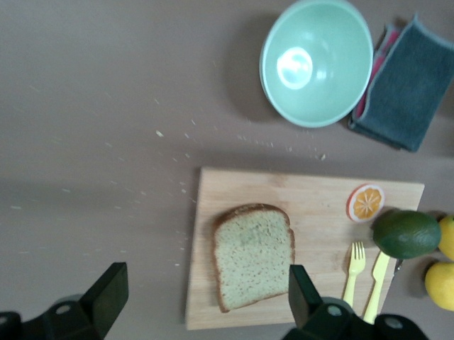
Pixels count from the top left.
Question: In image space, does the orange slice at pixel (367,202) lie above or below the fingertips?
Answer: Above

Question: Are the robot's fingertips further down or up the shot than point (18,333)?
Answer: Up

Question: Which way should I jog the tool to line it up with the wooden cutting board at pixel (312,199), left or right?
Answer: Right

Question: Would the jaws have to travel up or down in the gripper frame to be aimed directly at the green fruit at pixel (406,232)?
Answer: Down

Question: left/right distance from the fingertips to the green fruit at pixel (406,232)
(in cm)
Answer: Right 24.0 centimetres

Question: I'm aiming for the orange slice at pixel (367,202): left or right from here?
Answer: Right

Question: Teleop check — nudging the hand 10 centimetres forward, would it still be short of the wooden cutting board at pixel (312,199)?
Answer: Yes

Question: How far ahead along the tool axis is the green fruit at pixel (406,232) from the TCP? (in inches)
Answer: Approximately 7.1 inches

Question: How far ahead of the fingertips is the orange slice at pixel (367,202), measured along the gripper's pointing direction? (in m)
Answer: Approximately 0.214 metres

